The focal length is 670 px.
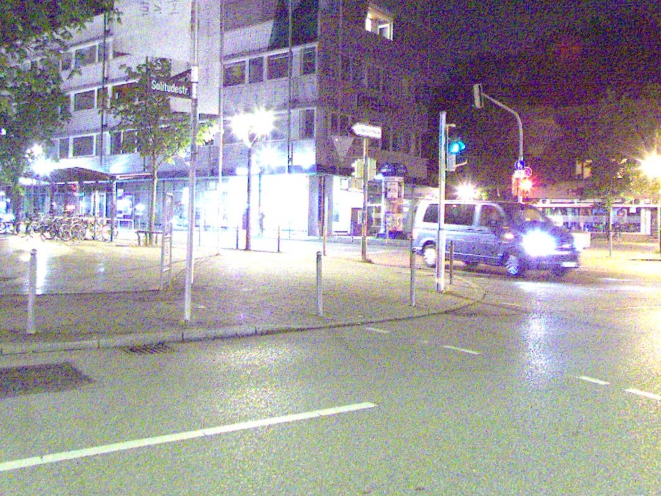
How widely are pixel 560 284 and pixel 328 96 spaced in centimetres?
2580

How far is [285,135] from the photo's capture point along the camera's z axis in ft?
126

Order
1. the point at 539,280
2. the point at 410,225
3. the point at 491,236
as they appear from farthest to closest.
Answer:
the point at 410,225
the point at 491,236
the point at 539,280

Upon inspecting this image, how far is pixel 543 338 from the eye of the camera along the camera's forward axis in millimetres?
8370

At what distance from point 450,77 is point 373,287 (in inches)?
2486

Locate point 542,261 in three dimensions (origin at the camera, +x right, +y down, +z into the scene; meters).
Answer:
(5.46, 0.33, 18.38)

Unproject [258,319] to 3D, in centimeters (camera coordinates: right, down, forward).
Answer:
(-95, 88, 864)

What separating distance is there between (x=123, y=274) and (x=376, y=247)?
14.8 m

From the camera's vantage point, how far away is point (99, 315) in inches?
321

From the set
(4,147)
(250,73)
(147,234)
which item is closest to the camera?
(147,234)

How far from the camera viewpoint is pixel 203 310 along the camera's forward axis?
9.01 m

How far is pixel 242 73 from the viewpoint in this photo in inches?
1619

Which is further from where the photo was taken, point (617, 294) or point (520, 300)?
point (617, 294)

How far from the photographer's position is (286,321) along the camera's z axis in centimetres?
886

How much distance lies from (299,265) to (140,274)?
4.63 metres

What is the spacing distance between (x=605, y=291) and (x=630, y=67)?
63.0 m

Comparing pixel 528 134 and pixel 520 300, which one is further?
pixel 528 134

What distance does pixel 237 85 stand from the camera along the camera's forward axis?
41.1m

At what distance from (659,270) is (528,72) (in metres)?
60.9

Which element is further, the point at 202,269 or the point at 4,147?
the point at 4,147

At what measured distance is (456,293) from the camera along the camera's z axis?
40.8ft

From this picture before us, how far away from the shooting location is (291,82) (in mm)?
38506

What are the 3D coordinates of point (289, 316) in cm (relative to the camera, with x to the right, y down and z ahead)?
(-57, 89, 906)
